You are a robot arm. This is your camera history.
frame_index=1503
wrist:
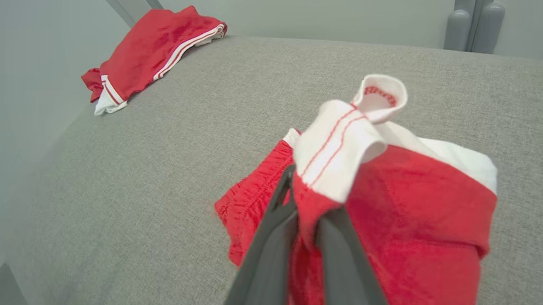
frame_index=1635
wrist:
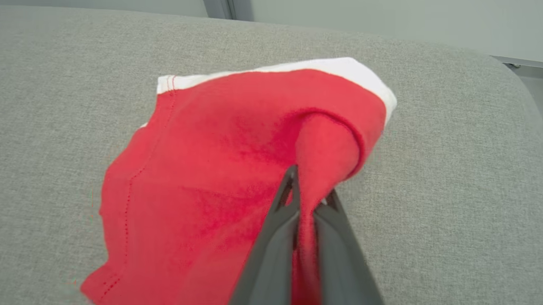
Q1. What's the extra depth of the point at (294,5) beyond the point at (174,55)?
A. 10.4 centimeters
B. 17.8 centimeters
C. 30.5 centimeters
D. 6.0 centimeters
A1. C.

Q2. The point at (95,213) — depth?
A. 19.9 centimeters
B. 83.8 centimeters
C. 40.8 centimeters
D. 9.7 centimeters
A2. A.

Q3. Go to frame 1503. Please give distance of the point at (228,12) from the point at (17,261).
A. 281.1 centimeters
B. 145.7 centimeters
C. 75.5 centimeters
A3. C.

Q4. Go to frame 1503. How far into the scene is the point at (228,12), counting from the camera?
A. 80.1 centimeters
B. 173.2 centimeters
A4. A.

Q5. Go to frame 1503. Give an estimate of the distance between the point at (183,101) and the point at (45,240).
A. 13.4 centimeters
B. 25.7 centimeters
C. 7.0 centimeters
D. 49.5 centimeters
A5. B.

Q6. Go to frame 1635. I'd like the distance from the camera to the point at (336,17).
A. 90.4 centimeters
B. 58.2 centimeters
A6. B.

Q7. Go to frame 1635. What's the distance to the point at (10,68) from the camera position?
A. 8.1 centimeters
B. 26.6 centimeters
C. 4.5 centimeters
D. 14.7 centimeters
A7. B.

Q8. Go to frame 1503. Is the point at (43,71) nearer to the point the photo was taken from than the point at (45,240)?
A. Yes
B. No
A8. B.

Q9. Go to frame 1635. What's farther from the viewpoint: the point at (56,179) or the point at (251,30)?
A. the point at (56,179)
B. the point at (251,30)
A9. B.

